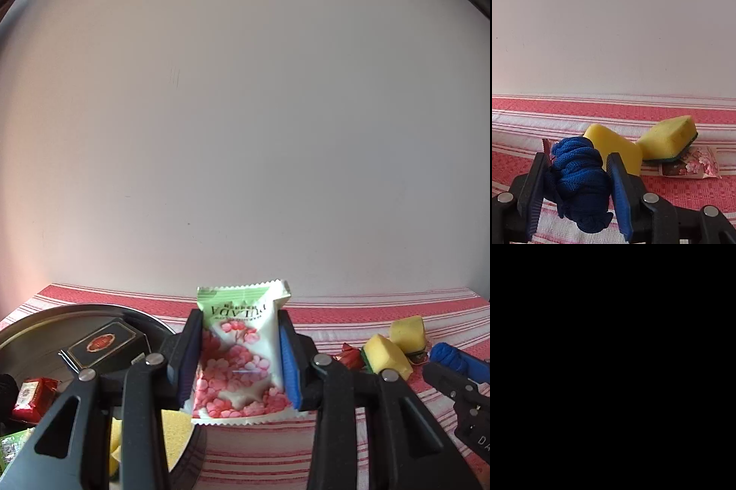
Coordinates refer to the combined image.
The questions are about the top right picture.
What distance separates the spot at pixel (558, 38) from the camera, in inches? roughly 13.7 inches
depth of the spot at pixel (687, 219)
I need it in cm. roughly 7.8 centimeters
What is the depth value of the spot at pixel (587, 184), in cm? roughly 9.7 centimeters
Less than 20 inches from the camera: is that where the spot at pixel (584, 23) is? yes
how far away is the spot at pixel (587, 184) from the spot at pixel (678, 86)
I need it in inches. roughly 13.0 inches
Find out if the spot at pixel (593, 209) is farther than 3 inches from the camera yes
